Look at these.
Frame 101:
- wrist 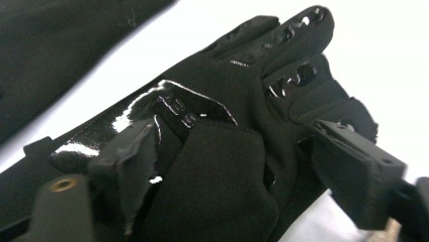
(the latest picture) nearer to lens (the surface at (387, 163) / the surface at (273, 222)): surface at (387, 163)
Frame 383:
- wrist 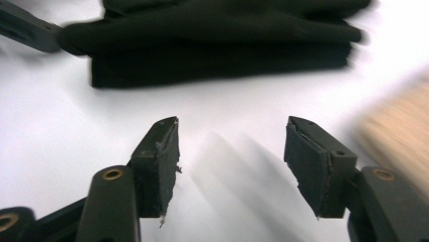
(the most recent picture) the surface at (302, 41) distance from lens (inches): 5.7
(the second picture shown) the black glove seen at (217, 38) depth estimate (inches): 5.4
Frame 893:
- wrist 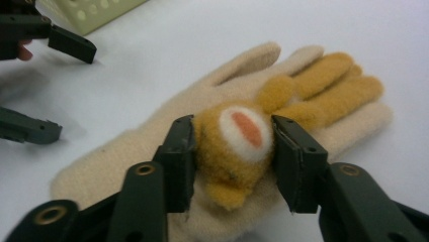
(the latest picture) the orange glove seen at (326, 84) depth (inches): 4.9
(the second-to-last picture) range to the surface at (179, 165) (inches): 4.7
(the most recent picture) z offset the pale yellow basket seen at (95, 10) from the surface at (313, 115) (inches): 5.9
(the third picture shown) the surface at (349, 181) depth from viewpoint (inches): 2.4
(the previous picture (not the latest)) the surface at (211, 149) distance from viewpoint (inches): 4.9
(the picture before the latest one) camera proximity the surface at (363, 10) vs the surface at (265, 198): surface at (265, 198)
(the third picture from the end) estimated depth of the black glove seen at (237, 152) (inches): 3.7
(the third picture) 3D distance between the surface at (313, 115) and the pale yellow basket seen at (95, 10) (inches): 10.4
